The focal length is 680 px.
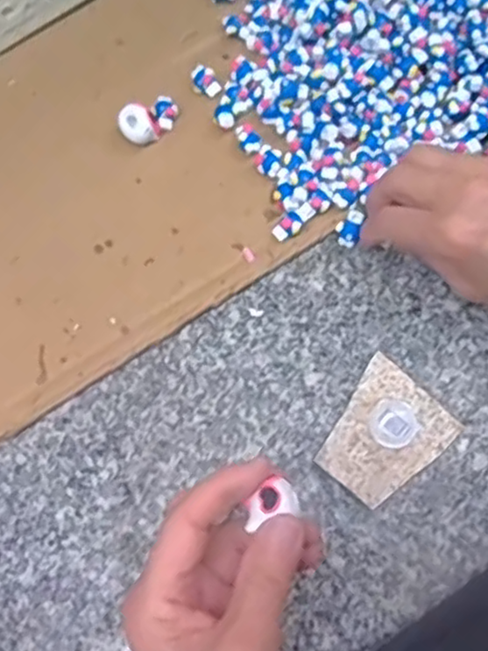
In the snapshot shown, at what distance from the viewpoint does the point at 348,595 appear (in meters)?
0.35

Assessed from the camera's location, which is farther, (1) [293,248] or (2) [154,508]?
(1) [293,248]

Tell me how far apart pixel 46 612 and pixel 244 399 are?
6.27 inches

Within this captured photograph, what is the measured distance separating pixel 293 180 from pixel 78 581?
26.6 centimetres

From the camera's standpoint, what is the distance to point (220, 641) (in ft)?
0.80

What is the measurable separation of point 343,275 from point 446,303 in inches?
2.50

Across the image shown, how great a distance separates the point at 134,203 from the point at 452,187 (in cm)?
19.4

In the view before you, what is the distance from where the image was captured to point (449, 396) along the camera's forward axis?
394mm

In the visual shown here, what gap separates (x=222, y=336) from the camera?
1.344ft

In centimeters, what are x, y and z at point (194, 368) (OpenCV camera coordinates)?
(-3.0, 2.6, 40.2)

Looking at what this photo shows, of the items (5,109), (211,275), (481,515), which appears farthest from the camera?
(5,109)

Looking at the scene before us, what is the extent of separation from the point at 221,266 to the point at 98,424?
0.397 feet

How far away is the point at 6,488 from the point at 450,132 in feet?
1.14

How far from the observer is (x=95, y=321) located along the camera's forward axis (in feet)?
1.34

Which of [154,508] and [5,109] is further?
[5,109]

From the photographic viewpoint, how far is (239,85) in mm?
461

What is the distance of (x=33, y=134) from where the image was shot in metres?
0.46

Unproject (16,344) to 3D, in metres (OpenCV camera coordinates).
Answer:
(-0.138, 0.012, 0.404)

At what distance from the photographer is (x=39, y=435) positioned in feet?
1.27

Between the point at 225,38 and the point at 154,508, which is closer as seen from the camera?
the point at 154,508

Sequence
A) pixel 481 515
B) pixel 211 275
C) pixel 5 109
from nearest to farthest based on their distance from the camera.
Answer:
pixel 481 515 < pixel 211 275 < pixel 5 109

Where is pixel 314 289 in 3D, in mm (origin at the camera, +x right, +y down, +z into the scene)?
(43, -21, 421)

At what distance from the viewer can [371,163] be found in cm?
43.0
